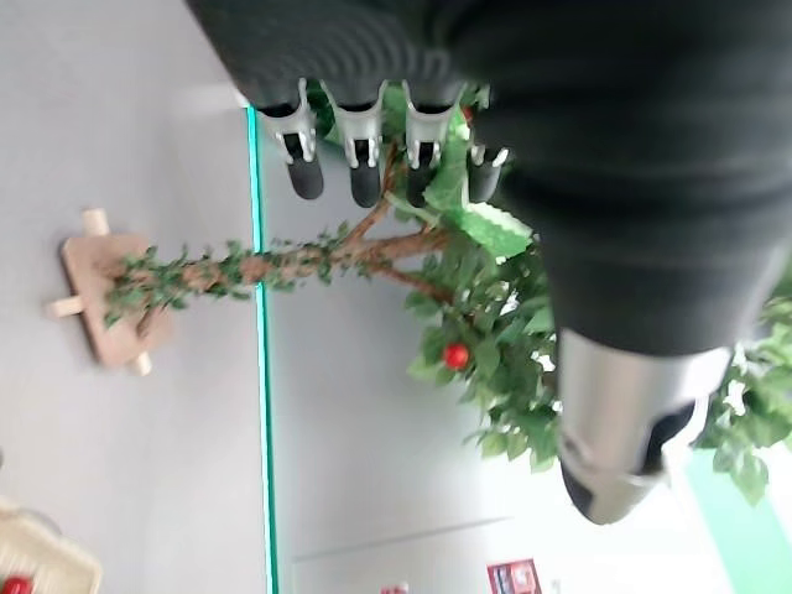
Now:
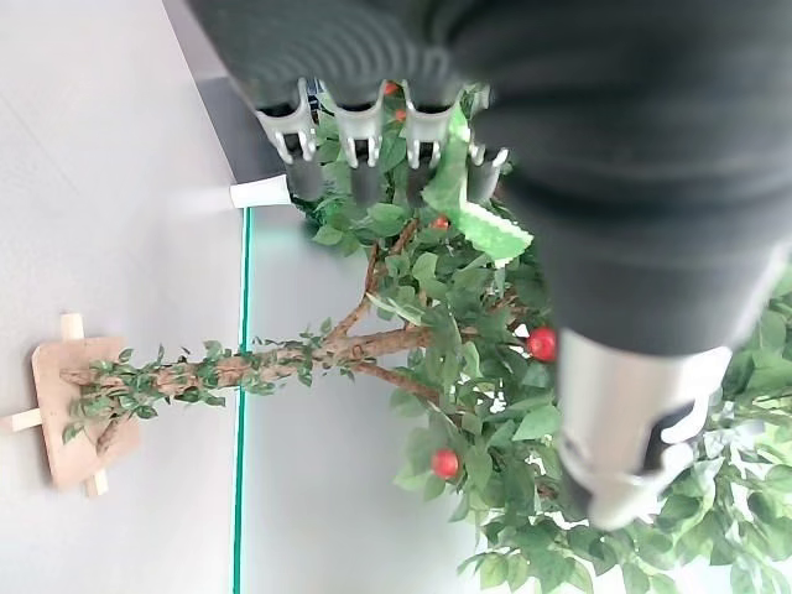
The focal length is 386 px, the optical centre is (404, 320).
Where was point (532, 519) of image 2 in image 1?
[534, 403]
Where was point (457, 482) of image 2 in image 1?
[466, 371]
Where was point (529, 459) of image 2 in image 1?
[535, 356]
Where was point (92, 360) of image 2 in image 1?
[120, 255]
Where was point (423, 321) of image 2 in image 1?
[441, 222]
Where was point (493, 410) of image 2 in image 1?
[504, 310]
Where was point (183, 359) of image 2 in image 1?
[206, 258]
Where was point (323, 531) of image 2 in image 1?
[341, 420]
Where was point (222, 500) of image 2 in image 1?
[249, 392]
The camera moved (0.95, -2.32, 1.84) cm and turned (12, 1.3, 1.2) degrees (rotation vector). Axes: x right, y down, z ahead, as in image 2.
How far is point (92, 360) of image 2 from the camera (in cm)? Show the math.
Same point in image 1: (120, 255)
Lens distortion: small
Without the rotation = (120, 255) rotated by (-12, -1.3, -1.2) degrees = (109, 342)
Disparity in y = 342 - 360 = -18 px
Pixels from centre = 342 - 320 = 22 px
Depth = (focal length × move down - pixels from centre × move ahead) / disparity = (386 × (-2.32) - 22 × 1.84) / (-18) = (-895.52 - 40.48) / (-18) = -936 / (-18) = 52.0 cm
